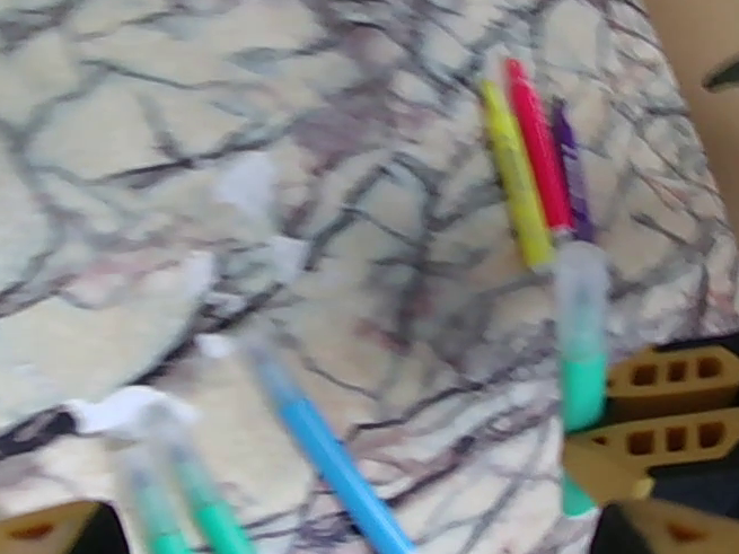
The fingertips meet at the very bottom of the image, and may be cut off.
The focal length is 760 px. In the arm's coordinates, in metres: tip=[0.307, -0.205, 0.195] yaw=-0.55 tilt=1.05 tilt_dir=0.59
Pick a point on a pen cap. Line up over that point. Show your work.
Pen cap: pixel (580, 271)
Where the gripper would land: (11, 486)
Error right in the picture ≈ 0.116 m
Error up in the picture ≈ 0.063 m
Picture right, in the arm's axes = (cos(yaw), sin(yaw)) = (cos(-0.55), sin(-0.55)) = (0.853, -0.523)
Picture up, in the arm's axes = (-sin(yaw), cos(yaw)) = (0.523, 0.853)
Move = error right × picture right + error up × picture up = 0.116 × (0.853, -0.523) + 0.063 × (0.523, 0.853) = (0.132, -0.007) m
Target = tip + move = (0.307, -0.205) + (0.132, -0.007) = (0.439, -0.212) m
Distance to move = √(0.132² + (-0.007)²) = 0.132 m
Lined up before the move (within 0.02 m)? 0.132 ≥ 0.02, so no
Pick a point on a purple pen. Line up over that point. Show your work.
Purple pen: pixel (575, 183)
Where the gripper would land: (11, 486)
Error right in the picture ≈ 0.329 m
Error up in the picture ≈ 0.196 m
Picture right, in the arm's axes = (cos(yaw), sin(yaw)) = (cos(-0.55), sin(-0.55)) = (0.853, -0.523)
Picture up, in the arm's axes = (-sin(yaw), cos(yaw)) = (0.523, 0.853)
Move = error right × picture right + error up × picture up = 0.329 × (0.853, -0.523) + 0.196 × (0.523, 0.853) = (0.383, -0.005) m
Target = tip + move = (0.307, -0.205) + (0.383, -0.005) = (0.690, -0.210) m
Distance to move = √(0.383² + (-0.005)²) = 0.383 m
Lined up before the move (within 0.02 m)? 0.383 ≥ 0.02, so no
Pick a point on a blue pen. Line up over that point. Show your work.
Blue pen: pixel (299, 415)
Where the gripper would land: (11, 486)
Error right in the picture ≈ 0.117 m
Error up in the picture ≈ 0.037 m
Picture right, in the arm's axes = (cos(yaw), sin(yaw)) = (cos(-0.55), sin(-0.55)) = (0.853, -0.523)
Picture up, in the arm's axes = (-sin(yaw), cos(yaw)) = (0.523, 0.853)
Move = error right × picture right + error up × picture up = 0.117 × (0.853, -0.523) + 0.037 × (0.523, 0.853) = (0.119, -0.030) m
Target = tip + move = (0.307, -0.205) + (0.119, -0.030) = (0.426, -0.235) m
Distance to move = √(0.119² + (-0.030)²) = 0.123 m
Lined up before the move (within 0.02 m)? 0.123 ≥ 0.02, so no
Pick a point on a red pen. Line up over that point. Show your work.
Red pen: pixel (525, 103)
Where the gripper would land: (11, 486)
Error right in the picture ≈ 0.284 m
Error up in the picture ≈ 0.240 m
Picture right, in the arm's axes = (cos(yaw), sin(yaw)) = (cos(-0.55), sin(-0.55)) = (0.853, -0.523)
Picture up, in the arm's axes = (-sin(yaw), cos(yaw)) = (0.523, 0.853)
Move = error right × picture right + error up × picture up = 0.284 × (0.853, -0.523) + 0.240 × (0.523, 0.853) = (0.368, 0.056) m
Target = tip + move = (0.307, -0.205) + (0.368, 0.056) = (0.675, -0.149) m
Distance to move = √(0.368² + 0.056²) = 0.372 m
Lined up before the move (within 0.02 m)? 0.372 ≥ 0.02, so no
